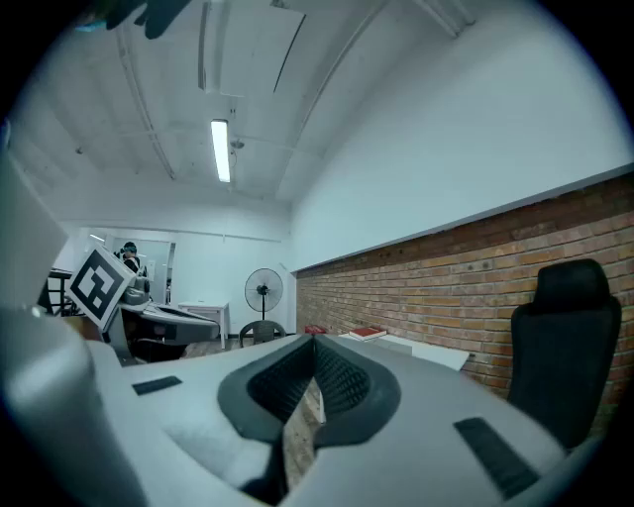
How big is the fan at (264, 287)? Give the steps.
Physical size ≈ 69.4 cm
Opposite edges: (250, 305), (276, 274)
Size in the image = √((276 - 250)² + (305 - 274)²) = 40 px
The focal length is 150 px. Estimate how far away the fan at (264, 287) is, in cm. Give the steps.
Distance from the camera = focal length · physical size / size in the image = 150 · 69.4 / 40 = 260.2 cm
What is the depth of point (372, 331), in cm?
99.8
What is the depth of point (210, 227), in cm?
268.4
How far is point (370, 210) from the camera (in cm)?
109.9
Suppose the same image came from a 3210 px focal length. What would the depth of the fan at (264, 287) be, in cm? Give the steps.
Distance from the camera = focal length · physical size / size in the image = 3210 · 69.4 / 40 = 5569.4 cm
